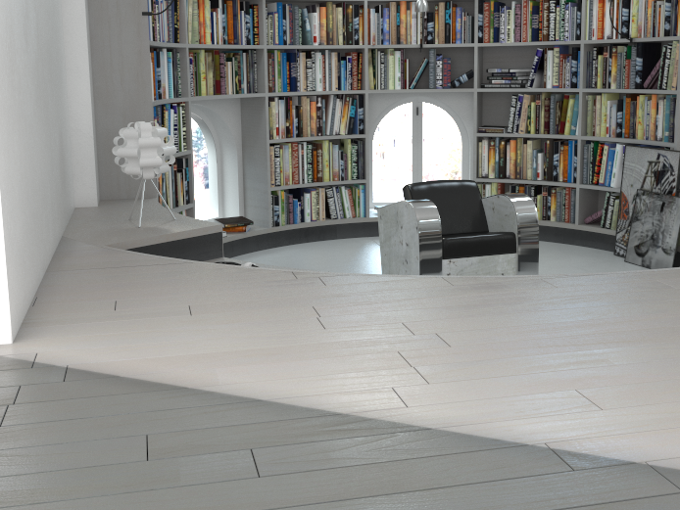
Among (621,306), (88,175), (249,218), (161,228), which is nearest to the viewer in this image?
(621,306)

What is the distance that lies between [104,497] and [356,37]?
20.0ft

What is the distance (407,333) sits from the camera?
2613 millimetres

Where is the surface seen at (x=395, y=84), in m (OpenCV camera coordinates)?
(0.48, -1.48, 7.45)

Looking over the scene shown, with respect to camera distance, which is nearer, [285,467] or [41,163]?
[285,467]

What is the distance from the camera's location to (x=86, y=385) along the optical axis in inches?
87.8

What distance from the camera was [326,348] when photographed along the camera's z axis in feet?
8.14

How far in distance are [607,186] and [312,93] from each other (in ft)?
8.24

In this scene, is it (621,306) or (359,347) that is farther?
(621,306)

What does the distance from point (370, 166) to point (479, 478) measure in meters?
6.43

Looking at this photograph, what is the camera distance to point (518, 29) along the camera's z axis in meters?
7.12

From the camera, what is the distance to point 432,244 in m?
5.24

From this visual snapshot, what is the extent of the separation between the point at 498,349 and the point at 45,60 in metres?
2.52

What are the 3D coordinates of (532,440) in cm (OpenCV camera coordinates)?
(41, 39, 186)

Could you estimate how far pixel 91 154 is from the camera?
5022mm

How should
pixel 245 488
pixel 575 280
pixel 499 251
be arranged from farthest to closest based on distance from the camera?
pixel 499 251, pixel 575 280, pixel 245 488

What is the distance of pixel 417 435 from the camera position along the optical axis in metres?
1.90

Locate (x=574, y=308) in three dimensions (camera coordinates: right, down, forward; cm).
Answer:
(76, 17, 284)

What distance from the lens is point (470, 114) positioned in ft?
25.4

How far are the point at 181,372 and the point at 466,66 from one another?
587cm

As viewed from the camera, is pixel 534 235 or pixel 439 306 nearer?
pixel 439 306

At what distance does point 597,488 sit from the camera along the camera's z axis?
65.1 inches

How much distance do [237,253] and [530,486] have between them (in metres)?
5.43
